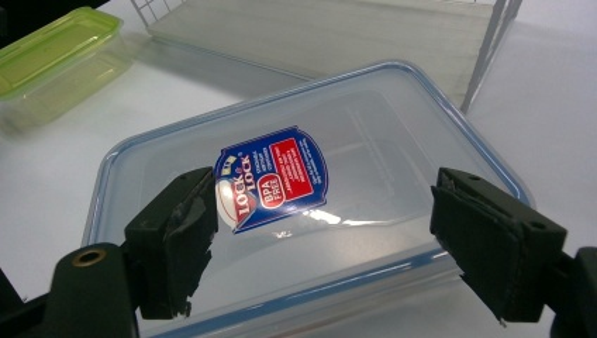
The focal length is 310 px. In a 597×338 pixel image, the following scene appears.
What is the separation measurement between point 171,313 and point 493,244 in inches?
3.05

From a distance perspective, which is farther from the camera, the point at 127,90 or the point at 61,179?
the point at 127,90

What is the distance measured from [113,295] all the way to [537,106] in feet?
0.93

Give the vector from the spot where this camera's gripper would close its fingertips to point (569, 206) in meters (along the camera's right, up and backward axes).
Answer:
(0.154, -0.014, -0.069)

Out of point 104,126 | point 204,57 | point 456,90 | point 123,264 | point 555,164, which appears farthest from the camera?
point 204,57

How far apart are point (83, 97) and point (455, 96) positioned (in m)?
0.38

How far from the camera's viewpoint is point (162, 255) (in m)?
0.07

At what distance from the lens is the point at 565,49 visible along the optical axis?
25.4 centimetres

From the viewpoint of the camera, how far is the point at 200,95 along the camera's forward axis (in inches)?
12.34

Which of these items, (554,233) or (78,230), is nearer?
(554,233)

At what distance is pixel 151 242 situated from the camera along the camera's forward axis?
66 millimetres

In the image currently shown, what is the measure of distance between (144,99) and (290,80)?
0.16 meters

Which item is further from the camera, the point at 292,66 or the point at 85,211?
the point at 292,66

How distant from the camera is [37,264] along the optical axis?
0.23 m

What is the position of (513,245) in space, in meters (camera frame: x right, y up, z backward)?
(0.047, -0.017, -0.066)

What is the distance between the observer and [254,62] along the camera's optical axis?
1.055ft

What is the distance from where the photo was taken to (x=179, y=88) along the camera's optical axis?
0.33 m

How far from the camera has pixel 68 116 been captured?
330 mm

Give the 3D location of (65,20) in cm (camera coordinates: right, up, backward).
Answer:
(-28.6, 18.5, -37.4)

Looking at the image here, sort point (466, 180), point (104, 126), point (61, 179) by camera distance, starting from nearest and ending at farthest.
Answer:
point (466, 180)
point (61, 179)
point (104, 126)

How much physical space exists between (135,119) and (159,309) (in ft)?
0.93

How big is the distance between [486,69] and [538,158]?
0.09m

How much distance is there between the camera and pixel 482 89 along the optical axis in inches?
9.66

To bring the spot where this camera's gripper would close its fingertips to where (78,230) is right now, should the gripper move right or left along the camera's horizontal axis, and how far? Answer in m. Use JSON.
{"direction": "left", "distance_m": 0.180}

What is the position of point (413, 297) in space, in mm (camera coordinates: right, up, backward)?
(64, -71, -168)

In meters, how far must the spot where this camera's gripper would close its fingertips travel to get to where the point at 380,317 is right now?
0.10

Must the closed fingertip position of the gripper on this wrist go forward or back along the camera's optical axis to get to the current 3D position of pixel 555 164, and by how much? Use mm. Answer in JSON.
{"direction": "forward", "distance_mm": 86}
